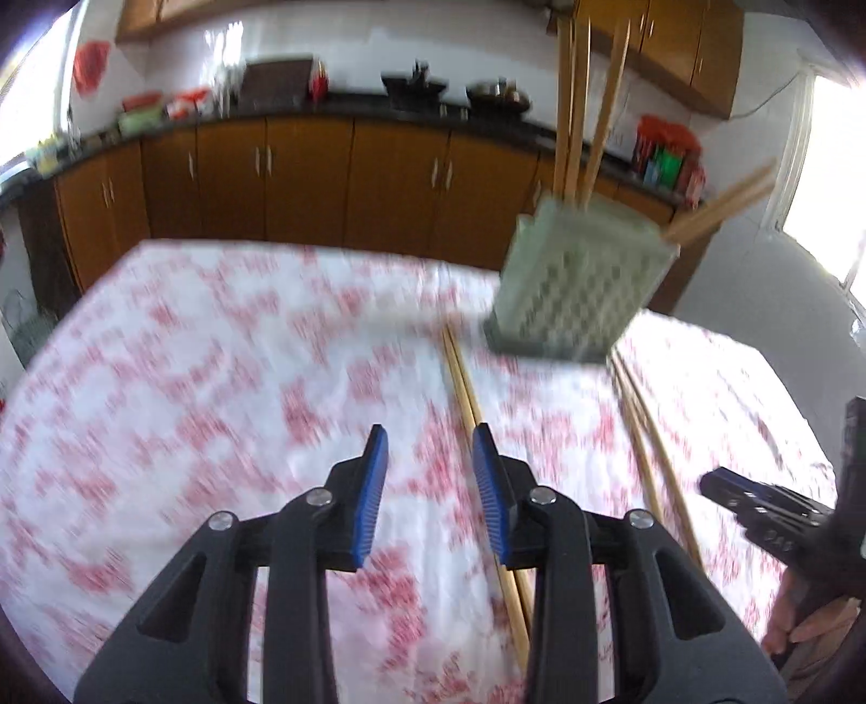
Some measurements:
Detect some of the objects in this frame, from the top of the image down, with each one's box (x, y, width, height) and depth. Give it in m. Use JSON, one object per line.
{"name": "red bottle", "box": [310, 61, 19, 42], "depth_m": 1.221}
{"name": "metal pot", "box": [466, 77, 66, 38], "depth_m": 1.095}
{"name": "green plastic container", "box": [657, 148, 27, 42], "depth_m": 1.325}
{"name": "green plastic basket", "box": [484, 194, 195, 168], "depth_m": 0.230}
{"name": "wooden chopstick", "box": [442, 325, 87, 348], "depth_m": 0.231}
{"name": "wooden chopstick", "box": [611, 349, 94, 223], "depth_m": 0.295}

